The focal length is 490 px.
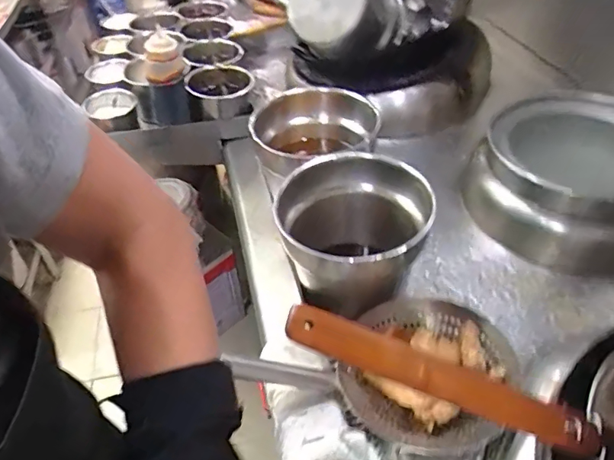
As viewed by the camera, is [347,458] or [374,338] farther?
[347,458]

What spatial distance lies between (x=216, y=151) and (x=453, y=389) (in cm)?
87.3

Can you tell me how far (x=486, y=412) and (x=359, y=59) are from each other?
80.8 centimetres

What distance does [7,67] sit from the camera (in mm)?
240

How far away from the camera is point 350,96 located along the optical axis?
95.6cm

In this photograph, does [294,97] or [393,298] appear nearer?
[393,298]

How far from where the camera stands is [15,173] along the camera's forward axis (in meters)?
0.238

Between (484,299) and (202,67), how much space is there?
83.2cm

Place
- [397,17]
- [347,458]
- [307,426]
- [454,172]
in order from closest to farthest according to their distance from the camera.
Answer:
[347,458] < [307,426] < [454,172] < [397,17]

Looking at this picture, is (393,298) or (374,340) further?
(393,298)

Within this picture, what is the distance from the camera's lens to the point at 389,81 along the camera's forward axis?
1103 millimetres

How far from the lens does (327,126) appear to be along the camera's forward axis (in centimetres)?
99.2

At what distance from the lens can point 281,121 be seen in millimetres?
962

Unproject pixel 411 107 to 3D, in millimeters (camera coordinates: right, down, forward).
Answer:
(264, -312, 1258)

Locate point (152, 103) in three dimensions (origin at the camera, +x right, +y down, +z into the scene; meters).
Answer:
(-0.363, -0.299, 1.118)

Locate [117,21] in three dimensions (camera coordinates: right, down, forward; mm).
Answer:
(-561, -616, 1395)

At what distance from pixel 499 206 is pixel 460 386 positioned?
1.745ft

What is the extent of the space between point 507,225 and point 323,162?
0.384 m

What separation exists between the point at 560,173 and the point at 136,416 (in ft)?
3.254

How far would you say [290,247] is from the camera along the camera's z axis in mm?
689

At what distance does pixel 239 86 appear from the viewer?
1.127 meters

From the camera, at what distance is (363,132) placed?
979 mm

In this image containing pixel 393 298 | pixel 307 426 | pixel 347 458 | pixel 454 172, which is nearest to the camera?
pixel 347 458
